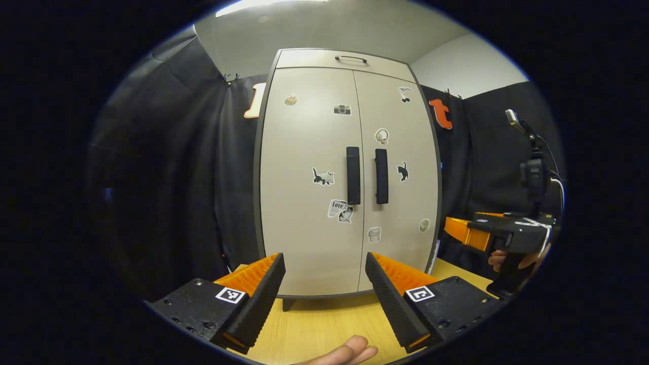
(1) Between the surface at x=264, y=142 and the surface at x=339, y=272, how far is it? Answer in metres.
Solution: 0.432 metres
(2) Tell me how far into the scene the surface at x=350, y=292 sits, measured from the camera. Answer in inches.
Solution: 15.3 inches
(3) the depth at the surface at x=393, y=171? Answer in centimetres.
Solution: 39.2 centimetres
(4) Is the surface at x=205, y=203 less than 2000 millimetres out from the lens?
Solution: Yes
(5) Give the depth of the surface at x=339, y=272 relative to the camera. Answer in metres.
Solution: 0.383 metres
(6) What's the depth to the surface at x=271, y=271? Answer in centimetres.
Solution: 10.6 centimetres
